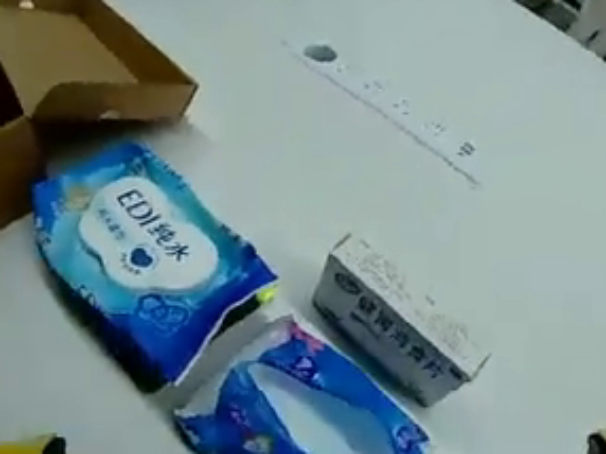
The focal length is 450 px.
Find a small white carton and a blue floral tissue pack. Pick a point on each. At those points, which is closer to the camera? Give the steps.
Small white carton: at (401, 329), depth ~ 26.7 cm
Blue floral tissue pack: at (293, 425), depth ~ 21.9 cm
Comparison: 21.9 < 26.7
Answer: blue floral tissue pack
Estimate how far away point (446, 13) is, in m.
0.670
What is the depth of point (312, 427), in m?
0.220
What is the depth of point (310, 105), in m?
0.455
